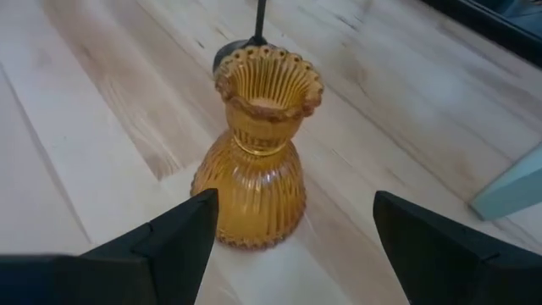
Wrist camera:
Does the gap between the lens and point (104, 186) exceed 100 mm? yes
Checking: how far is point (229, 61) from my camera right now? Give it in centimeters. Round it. 10 cm from the camera.
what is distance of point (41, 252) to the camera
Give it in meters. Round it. Maybe 0.14 m.
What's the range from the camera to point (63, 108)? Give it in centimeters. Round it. I'd estimate 19 cm.
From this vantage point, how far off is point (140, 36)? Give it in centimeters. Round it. Point (140, 36) sits about 24 cm away.
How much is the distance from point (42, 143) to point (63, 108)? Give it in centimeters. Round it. ~3 cm
